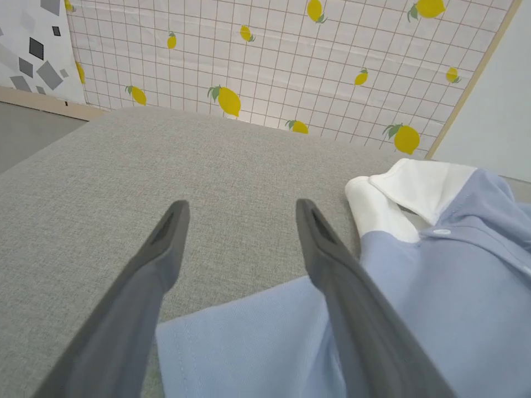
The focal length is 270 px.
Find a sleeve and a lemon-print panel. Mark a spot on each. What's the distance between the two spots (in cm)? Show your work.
Sleeve: at (237, 331), depth ≈ 16.5 cm
Lemon-print panel: at (292, 55), depth ≈ 78.5 cm
Difference in the image plane ≈ 50.7 cm
Depth difference = 78.5 - 16.5 = 62.0 cm
Total distance = √(difference in the image plane² + depth difference²) = √(50.7² + 62.0²) = 80.1 cm
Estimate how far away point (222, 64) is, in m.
0.844
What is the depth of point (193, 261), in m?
0.201
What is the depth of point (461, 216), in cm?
21.9
